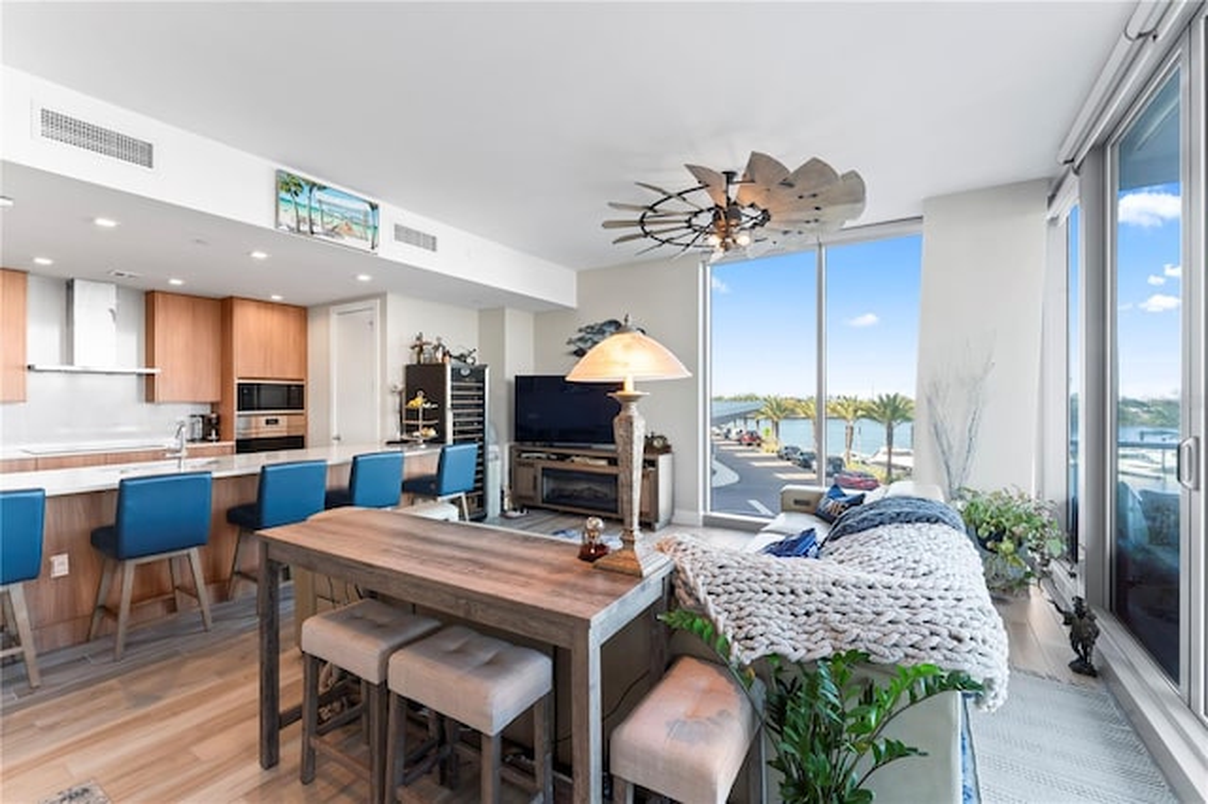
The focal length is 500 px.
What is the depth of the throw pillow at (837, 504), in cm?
356.4
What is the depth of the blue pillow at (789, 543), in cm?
224.2
